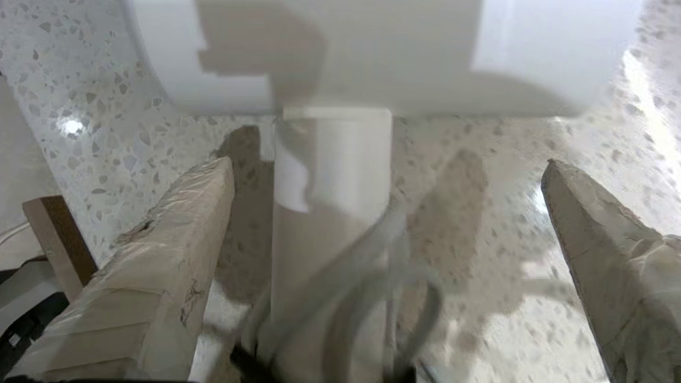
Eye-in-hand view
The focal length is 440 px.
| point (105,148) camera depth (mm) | 188 |
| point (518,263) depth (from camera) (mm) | 176 |
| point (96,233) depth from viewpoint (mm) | 187 |
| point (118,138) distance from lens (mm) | 187 |
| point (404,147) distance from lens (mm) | 176 |
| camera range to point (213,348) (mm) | 177 |
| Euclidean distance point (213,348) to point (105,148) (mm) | 96 |
